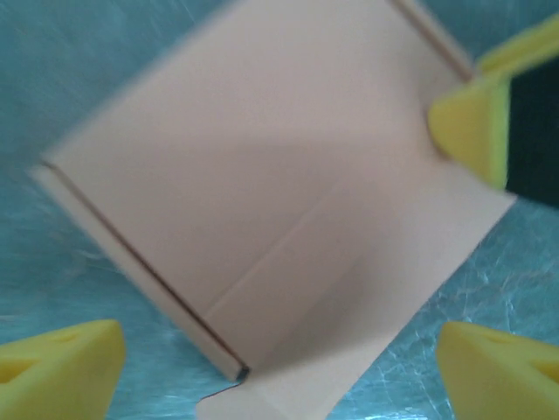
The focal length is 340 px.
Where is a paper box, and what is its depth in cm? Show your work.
Pixel: (262, 175)
Edge pixels: (179, 46), (403, 326)
Size in the image = √((403 − 179)² + (326 − 46)²) = 359 px
Actual size ≈ 13.5 cm
Distance from the camera = focal length × actual size / size in the image = 340 × 13.5 / 359 = 12.8 cm
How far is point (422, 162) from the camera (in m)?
0.135
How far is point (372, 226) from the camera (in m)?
0.130
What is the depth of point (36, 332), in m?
0.151
